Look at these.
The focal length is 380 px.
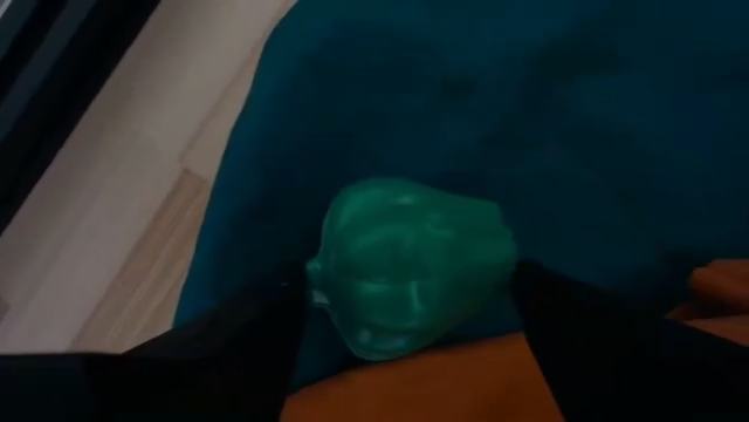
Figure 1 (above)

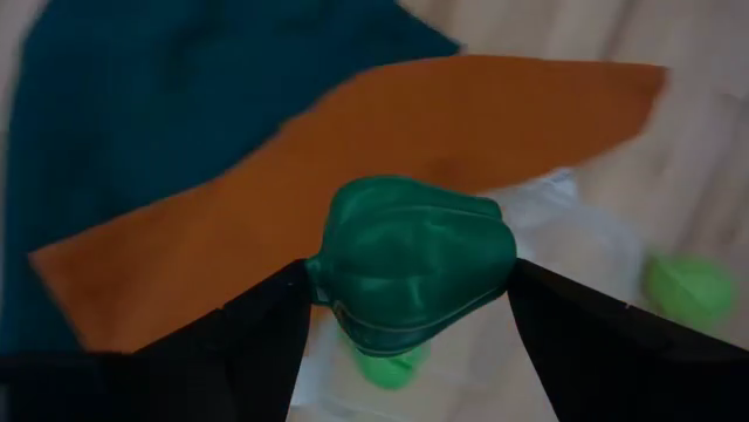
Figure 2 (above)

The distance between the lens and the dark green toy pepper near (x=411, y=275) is 3 inches.
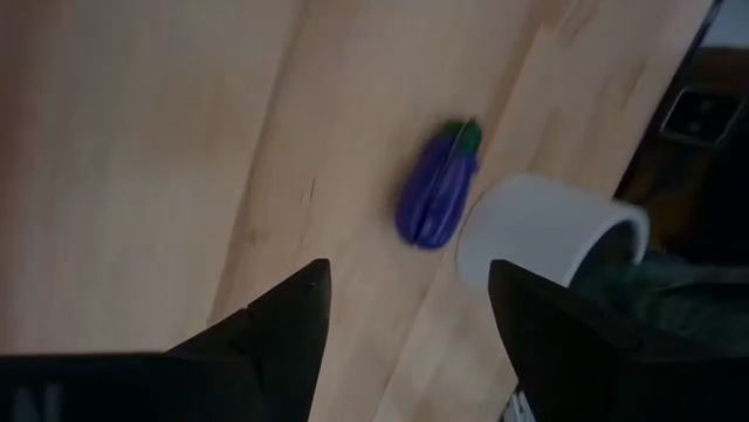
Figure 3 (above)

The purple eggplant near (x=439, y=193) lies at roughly 8 inches from the camera.
